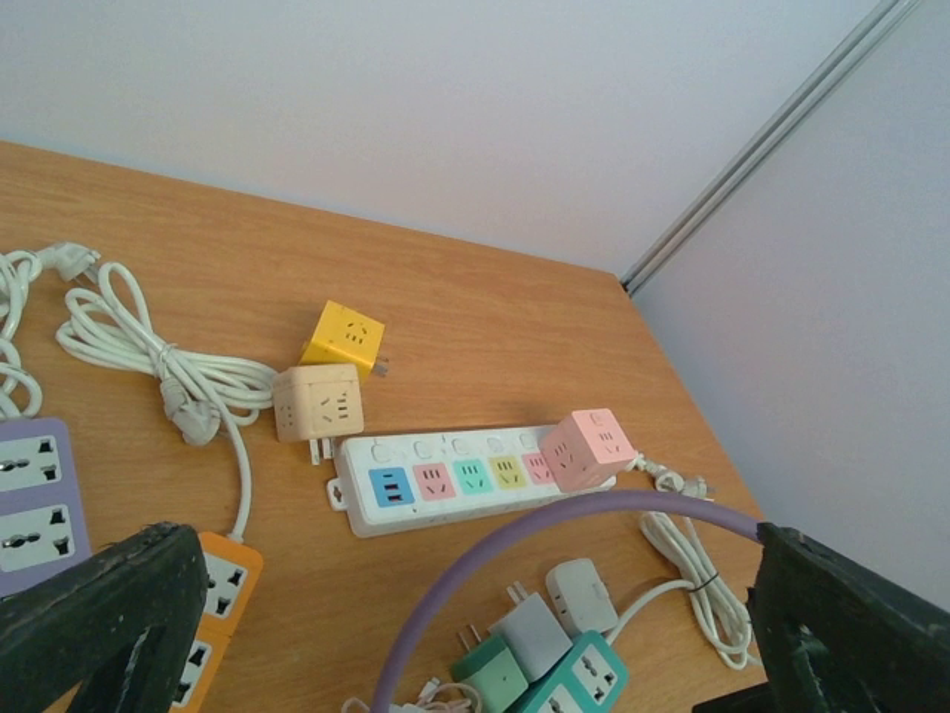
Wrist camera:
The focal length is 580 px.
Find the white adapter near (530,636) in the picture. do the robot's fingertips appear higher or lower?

Higher

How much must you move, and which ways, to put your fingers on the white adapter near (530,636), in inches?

Right: 1.7 inches / down: 12.8 inches / forward: 9.4 inches

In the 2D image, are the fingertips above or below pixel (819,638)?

Above

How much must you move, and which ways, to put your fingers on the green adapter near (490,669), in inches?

Right: 0.4 inches / down: 12.6 inches / forward: 8.2 inches

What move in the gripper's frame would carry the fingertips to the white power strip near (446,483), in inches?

Left: 1.1 inches / down: 9.9 inches / forward: 13.2 inches

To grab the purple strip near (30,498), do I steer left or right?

Left

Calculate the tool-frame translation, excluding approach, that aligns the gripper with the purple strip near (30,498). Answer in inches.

Left: 10.4 inches / down: 6.1 inches

